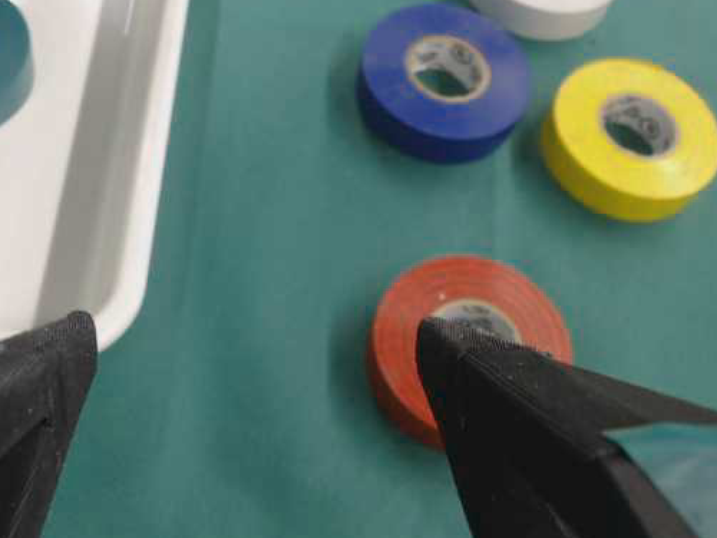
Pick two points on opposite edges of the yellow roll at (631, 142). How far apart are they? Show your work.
True size ≈ 7.3 cm
Edges: (567, 78), (689, 200)
Size in the image = √((689 - 567)² + (200 - 78)²) = 173 px
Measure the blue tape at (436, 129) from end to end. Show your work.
True size ≈ 7.2 cm
Edges: (362, 57), (524, 111)
Size in the image = √((524 - 362)² + (111 - 57)²) = 171 px
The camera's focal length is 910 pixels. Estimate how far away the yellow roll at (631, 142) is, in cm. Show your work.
Distance = focal length · true size / size in the image = 910 · 7.3 / 173 = 38.4 cm
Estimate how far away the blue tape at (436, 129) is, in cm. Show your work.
Distance = focal length · true size / size in the image = 910 · 7.2 / 171 = 38.3 cm
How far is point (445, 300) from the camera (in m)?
0.34
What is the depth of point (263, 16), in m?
0.42
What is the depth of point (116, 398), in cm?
32.9
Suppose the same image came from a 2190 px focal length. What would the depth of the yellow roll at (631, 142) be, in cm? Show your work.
Distance = focal length · true size / size in the image = 2190 · 7.3 / 173 = 92.4 cm
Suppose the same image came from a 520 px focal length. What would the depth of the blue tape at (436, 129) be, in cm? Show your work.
Distance = focal length · true size / size in the image = 520 · 7.2 / 171 = 21.9 cm
